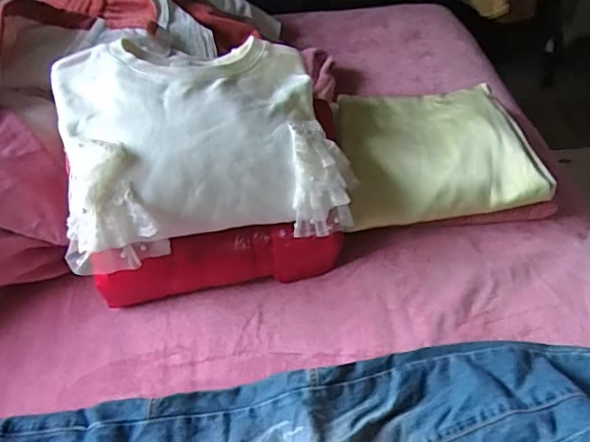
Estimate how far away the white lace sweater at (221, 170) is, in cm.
63.4
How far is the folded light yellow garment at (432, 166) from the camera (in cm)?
73.4
